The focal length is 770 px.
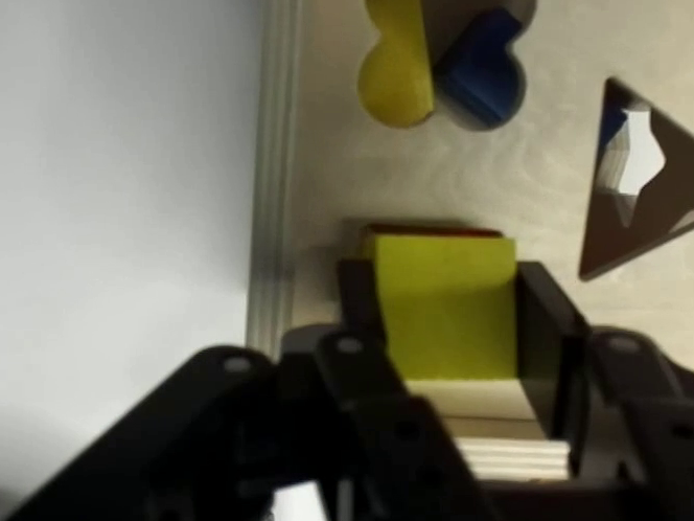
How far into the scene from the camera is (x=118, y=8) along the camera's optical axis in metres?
0.282

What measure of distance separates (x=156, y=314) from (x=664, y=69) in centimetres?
21.3

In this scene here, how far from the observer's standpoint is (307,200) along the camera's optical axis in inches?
6.90

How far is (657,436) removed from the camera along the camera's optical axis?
0.100 meters

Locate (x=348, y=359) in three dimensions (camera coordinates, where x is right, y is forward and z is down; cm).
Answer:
(0.0, 12.4, 1.6)

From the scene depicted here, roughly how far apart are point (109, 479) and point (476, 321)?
0.293ft

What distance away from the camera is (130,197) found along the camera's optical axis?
30.0 centimetres

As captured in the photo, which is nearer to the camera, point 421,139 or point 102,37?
point 421,139

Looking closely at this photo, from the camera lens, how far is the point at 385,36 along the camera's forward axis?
0.169m

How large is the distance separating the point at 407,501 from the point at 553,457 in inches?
4.93

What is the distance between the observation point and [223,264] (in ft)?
1.023

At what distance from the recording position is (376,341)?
130 millimetres

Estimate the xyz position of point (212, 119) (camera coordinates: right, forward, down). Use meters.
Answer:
(-0.053, 0.297, -0.055)

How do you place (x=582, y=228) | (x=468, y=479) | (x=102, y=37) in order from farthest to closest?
(x=102, y=37)
(x=582, y=228)
(x=468, y=479)

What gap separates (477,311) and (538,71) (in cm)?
5.7

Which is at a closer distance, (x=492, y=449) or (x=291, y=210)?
(x=291, y=210)

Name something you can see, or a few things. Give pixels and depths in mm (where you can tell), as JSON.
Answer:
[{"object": "square cutting", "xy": [439, 228]}, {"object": "yellow cube", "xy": [445, 307], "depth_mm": 161}]

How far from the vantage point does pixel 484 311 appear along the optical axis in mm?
162
